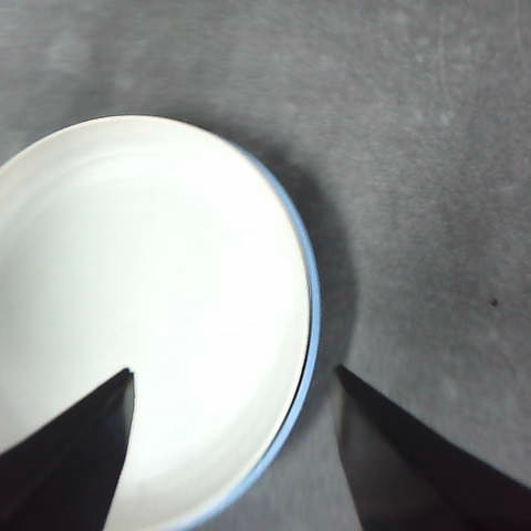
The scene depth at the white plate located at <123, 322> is 258 millimeters.
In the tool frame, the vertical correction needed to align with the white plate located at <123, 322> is 50 millimeters down.
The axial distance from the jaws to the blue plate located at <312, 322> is 74 millimeters.
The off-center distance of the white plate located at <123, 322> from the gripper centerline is 56 millimeters to the left.
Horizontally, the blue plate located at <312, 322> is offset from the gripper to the right.
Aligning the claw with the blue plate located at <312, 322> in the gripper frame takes 32 millimeters to the right and 22 millimeters down.
